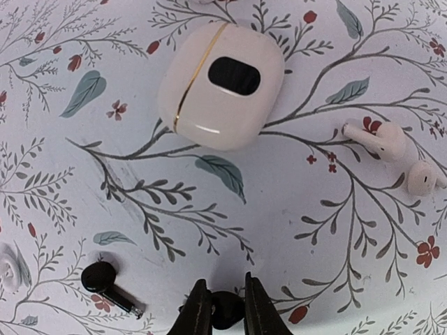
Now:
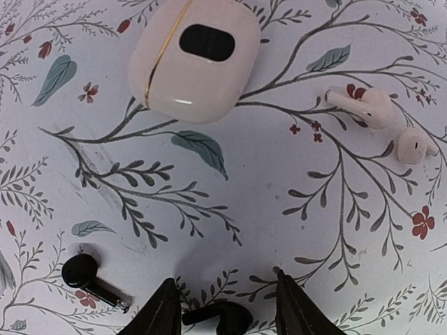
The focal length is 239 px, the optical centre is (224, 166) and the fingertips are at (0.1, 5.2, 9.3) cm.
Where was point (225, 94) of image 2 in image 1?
[249, 126]
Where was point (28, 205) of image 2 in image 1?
[51, 210]
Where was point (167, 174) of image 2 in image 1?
[189, 195]
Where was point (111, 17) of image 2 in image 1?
[141, 37]
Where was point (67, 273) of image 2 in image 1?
[87, 278]
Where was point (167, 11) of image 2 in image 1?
[197, 39]
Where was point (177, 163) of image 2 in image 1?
[199, 185]
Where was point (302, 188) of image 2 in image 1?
[314, 215]
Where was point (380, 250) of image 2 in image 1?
[384, 277]
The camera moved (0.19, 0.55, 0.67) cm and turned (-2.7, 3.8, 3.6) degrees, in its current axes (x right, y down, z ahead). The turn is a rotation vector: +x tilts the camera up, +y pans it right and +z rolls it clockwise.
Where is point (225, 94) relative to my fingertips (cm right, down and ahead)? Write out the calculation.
Same point in image 1: (249, 126)
Lens distortion: small
Corrected for the turn = (249, 126) rotated by (2.7, -3.8, -3.6) degrees = (230, 114)
Parallax in y = 114 - 94 = 20 px
Pixels from centre = 114 - 166 = -52 px
Depth = (focal length * move down - pixels from centre * move ahead) / parallax = (239 * 0.55 - (-52) * 0.67) / 20 = (131.45 - (-34.84)) / 20 = 166.29 / 20 = 8.3 cm
Right of the camera = (x - centre x) * depth / focal length = (225 - 224) * 8.3 / 239 = 0.0 cm
Down from the camera = (y - centre y) * depth / focal length = (94 - 166) * 8.3 / 239 = -2.5 cm
Offset = (right, down, depth) - fingertips = (0.0, -2.5, 8.3) - (0.1, 5.2, 9.3) = (-0.1, -7.7, -1.0) cm
Would closing now pinch that exact spot? no
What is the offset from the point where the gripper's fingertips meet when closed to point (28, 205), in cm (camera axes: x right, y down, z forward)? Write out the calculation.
Same point in image 1: (51, 210)
Lens distortion: too large to triangulate
Depth by eye ~ 9.6 cm
Right of the camera ~ -10.5 cm
Down from the camera ~ 2.1 cm
Offset = (right, down, depth) - fingertips = (-10.5, 2.1, 9.6) - (0.1, 5.2, 9.3) = (-10.6, -3.1, 0.3) cm
Would closing now pinch that exact spot? no
